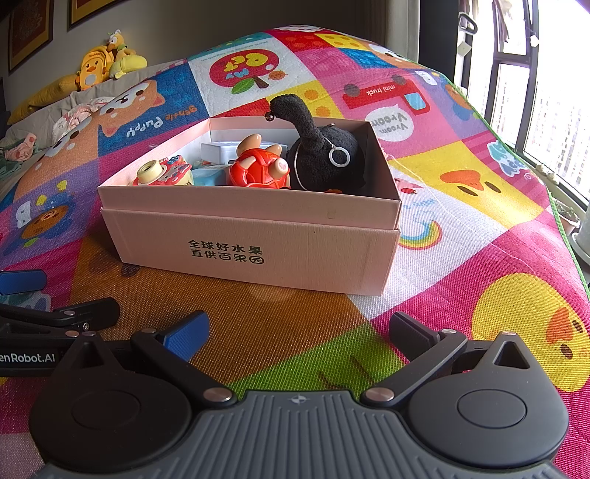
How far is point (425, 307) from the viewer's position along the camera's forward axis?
6.35 inches

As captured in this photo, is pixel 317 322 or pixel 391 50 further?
pixel 391 50

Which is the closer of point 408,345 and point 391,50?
point 408,345

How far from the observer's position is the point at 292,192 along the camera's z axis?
13.7 centimetres

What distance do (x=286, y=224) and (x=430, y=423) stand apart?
0.12 m

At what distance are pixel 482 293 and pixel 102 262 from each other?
0.30 meters

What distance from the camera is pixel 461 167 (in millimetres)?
368

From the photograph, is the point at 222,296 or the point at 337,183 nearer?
the point at 222,296

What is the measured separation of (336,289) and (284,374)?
0.209 feet

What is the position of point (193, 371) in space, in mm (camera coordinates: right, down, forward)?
(-28, 33, 64)

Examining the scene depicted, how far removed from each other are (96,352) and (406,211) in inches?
10.17

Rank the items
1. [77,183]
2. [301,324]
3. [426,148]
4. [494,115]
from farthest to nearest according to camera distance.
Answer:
[494,115], [426,148], [77,183], [301,324]

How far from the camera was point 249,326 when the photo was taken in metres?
0.15

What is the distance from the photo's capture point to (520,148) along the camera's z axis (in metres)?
1.85

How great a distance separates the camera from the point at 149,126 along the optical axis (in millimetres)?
367

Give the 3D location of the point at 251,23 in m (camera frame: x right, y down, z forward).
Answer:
(-0.213, -1.032, 0.936)

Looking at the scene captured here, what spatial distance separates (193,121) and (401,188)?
1.068 ft

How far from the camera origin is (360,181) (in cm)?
22.1

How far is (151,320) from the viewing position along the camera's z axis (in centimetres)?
15.2

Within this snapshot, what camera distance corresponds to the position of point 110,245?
0.693 feet

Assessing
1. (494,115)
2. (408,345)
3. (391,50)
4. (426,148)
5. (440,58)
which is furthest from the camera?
(494,115)

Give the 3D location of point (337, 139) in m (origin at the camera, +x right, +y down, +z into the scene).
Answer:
(0.033, -0.091, 0.215)

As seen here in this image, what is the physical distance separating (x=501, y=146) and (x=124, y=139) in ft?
2.24
